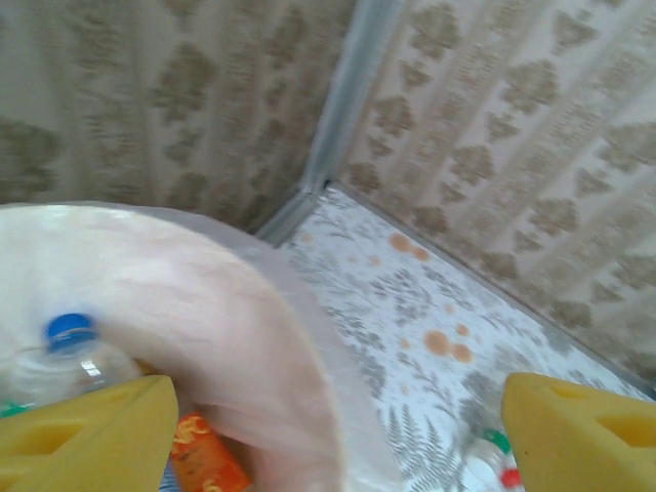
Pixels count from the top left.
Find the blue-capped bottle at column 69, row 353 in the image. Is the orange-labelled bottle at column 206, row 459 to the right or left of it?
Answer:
right
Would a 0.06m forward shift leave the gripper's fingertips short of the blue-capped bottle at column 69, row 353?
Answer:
yes
